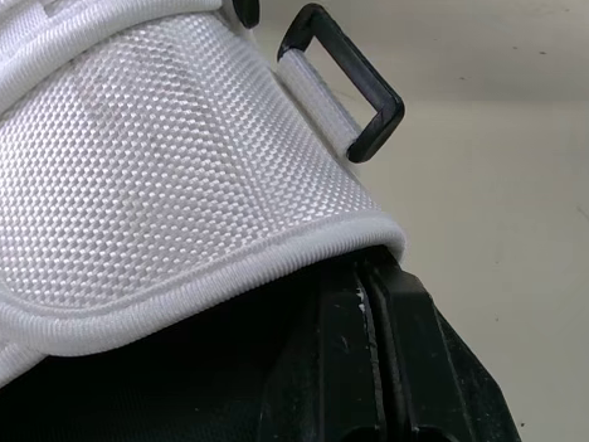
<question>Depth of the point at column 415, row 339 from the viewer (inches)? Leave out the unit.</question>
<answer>2.5</answer>
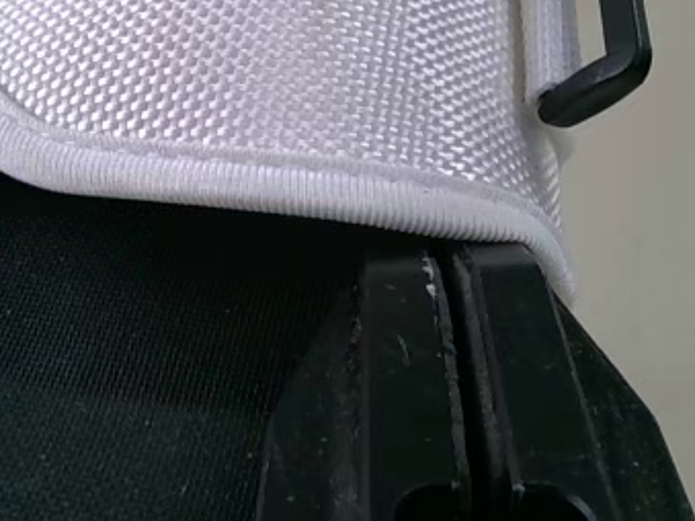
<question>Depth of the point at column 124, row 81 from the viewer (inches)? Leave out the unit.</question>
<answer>3.4</answer>
